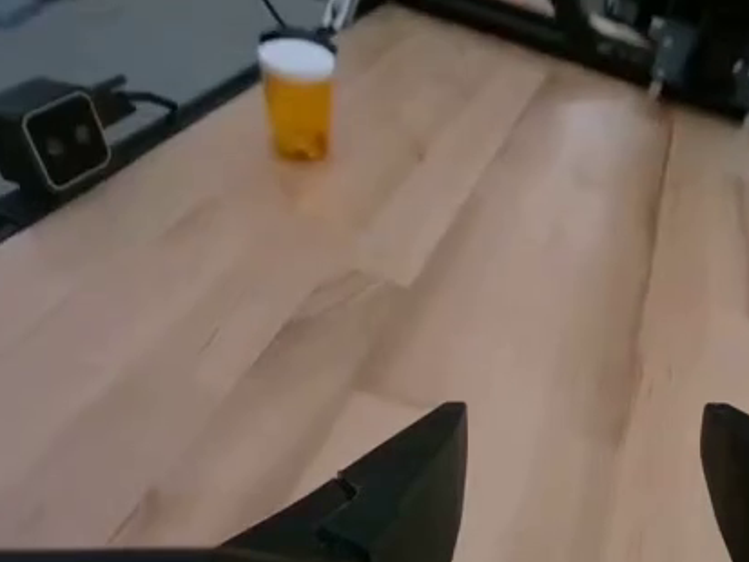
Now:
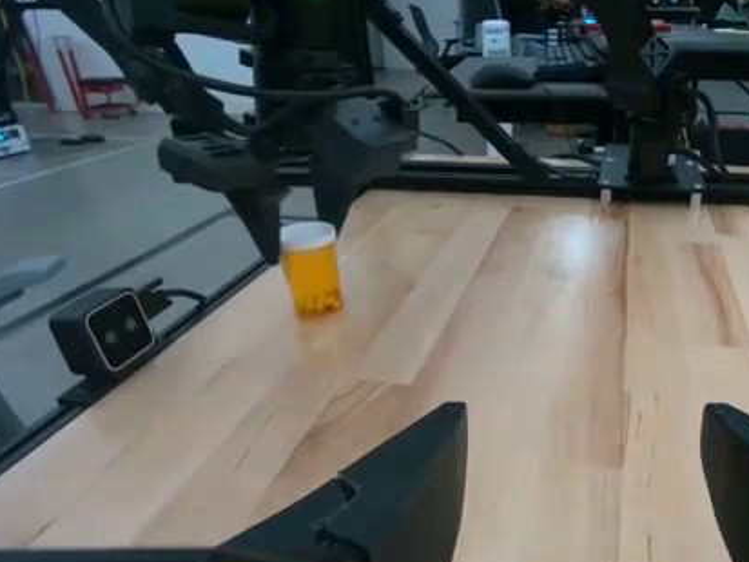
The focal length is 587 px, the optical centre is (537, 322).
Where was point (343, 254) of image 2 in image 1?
[345, 89]
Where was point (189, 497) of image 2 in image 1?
[141, 381]
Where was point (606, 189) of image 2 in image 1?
[658, 82]
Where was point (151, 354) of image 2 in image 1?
[104, 174]
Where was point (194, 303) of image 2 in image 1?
[163, 112]
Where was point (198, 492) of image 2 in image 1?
[152, 377]
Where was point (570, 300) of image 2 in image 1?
[596, 217]
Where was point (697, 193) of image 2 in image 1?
out of view
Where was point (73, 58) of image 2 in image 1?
out of view
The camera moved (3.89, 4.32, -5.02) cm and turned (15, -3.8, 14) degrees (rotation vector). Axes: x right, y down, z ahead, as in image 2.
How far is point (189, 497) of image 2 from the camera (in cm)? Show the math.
In image 1: (141, 381)
Lens distortion: small
Corrected for the turn = (141, 381) rotated by (-15, 3.8, -14) degrees = (211, 633)
Disparity in y = 633 − 497 = 136 px
Pixels from centre = 633 − 322 = 311 px
Depth = (focal length × move down − pixels from centre × move ahead) ÷ disparity = (587 × 4.32 − 311 × (-5.02)) ÷ 136 = (2535.84 − (-1561.22)) ÷ 136 = 4097.06 ÷ 136 = 30.1 cm
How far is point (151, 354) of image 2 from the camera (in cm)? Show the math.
In image 1: (104, 174)
Lens distortion: small
Corrected for the turn = (104, 174) rotated by (-15, 3.8, -14) degrees = (161, 430)
Disparity in y = 430 − 354 = 76 px
Pixels from centre = 430 − 322 = 108 px
Depth = (focal length × move down − pixels from centre × move ahead) ÷ disparity = (587 × 4.32 − 108 × (-5.02)) ÷ 76 = (2535.84 − (-542.16)) ÷ 76 = 3078 ÷ 76 = 40.5 cm
